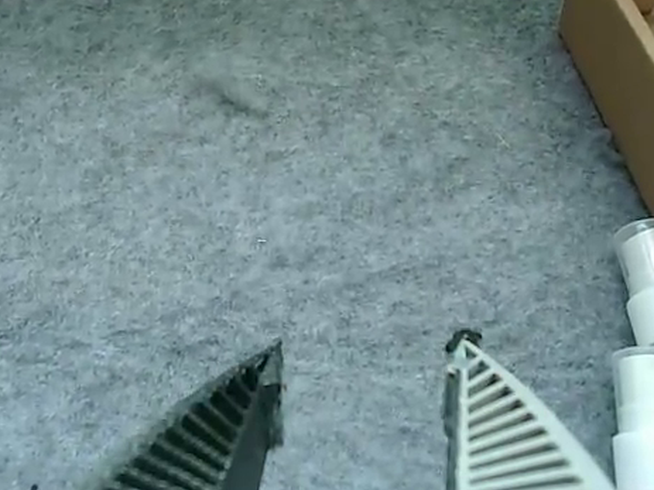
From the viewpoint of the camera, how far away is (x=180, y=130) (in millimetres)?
255

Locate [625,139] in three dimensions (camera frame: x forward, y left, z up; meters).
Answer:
(0.229, -0.104, 0.037)

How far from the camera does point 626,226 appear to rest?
21.3 centimetres

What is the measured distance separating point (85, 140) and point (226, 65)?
6.6cm

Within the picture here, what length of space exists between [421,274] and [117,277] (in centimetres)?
10.7

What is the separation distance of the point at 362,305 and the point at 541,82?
11.8 cm

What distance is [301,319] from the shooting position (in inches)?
8.33

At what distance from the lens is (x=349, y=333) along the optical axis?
20.8 cm

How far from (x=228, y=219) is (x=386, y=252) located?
0.194 ft

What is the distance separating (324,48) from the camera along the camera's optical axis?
0.272 meters

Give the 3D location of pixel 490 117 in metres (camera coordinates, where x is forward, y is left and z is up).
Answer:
(0.248, -0.062, 0.048)

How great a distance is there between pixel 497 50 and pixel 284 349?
152mm

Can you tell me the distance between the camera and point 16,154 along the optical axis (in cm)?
25.4

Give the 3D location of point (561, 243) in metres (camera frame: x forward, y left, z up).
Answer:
(0.220, -0.079, 0.000)

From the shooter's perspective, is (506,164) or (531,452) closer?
(531,452)

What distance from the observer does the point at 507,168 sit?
23.7cm

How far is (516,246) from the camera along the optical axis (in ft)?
0.724

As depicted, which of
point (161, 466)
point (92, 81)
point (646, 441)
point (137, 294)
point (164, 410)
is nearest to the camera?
point (161, 466)

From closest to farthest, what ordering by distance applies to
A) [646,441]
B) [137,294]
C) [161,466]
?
[161,466], [646,441], [137,294]

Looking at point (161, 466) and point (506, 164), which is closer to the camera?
point (161, 466)

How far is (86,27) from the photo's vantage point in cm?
28.7

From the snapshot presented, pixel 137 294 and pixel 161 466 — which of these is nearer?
pixel 161 466

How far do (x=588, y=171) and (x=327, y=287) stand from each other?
10.3cm
